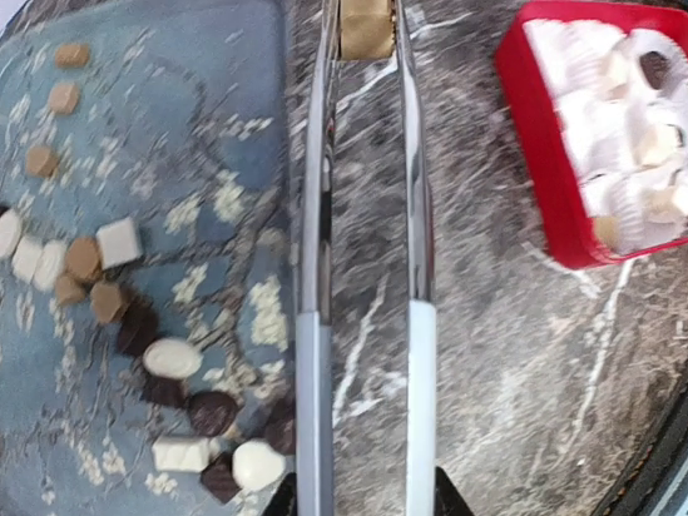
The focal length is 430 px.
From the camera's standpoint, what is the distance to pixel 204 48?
0.953 feet

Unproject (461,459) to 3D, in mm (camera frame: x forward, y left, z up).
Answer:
(260, -78, -135)

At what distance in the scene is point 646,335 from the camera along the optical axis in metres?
0.265

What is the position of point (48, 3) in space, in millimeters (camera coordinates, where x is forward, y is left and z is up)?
(310, 301, 257)

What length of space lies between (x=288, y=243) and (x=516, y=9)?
266 millimetres

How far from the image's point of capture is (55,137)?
28.5cm

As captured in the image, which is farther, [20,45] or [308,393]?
[20,45]

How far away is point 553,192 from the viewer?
0.251 metres

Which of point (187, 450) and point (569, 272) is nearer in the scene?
point (187, 450)

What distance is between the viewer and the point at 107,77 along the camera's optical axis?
0.950 ft

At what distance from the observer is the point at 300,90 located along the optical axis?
29.0cm

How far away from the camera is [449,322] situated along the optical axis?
0.888ft

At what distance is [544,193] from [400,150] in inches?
4.00

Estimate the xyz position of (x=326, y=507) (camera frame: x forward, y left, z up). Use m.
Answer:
(0.063, 0.003, -0.041)

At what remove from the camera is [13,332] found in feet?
0.882

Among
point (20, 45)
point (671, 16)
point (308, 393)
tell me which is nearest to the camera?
point (308, 393)

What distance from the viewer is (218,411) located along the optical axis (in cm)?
24.7

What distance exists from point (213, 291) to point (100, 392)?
0.116 m

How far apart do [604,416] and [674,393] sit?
73mm

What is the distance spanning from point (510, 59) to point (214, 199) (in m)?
0.225

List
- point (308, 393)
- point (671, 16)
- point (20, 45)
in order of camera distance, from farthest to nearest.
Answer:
point (20, 45) > point (671, 16) > point (308, 393)

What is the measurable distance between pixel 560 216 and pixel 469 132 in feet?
0.285
